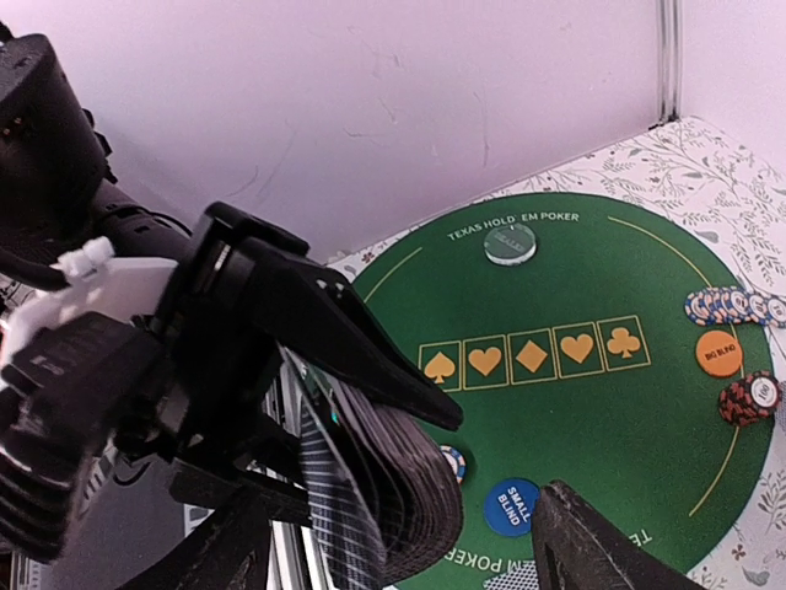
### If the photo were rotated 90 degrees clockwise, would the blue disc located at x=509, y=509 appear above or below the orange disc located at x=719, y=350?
above

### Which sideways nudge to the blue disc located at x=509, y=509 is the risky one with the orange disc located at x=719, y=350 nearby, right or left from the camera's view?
right

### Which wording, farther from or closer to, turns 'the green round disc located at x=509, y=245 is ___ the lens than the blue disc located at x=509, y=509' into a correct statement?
farther from

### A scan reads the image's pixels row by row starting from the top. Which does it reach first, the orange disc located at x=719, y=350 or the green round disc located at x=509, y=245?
the green round disc

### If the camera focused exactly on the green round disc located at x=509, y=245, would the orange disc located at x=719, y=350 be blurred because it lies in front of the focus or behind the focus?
in front of the focus

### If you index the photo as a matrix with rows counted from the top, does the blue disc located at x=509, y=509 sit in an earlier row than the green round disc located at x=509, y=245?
no

